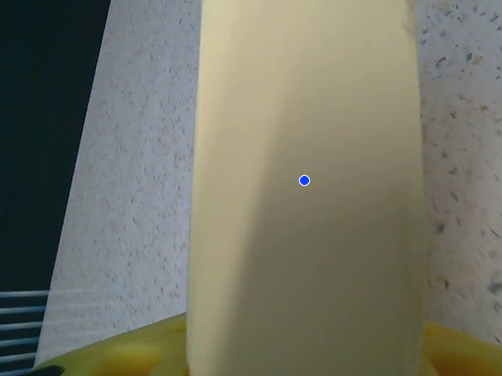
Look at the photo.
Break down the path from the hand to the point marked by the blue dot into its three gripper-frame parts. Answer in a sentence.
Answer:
Move 0.001 m to the right, 0.046 m up and 0.011 m back.
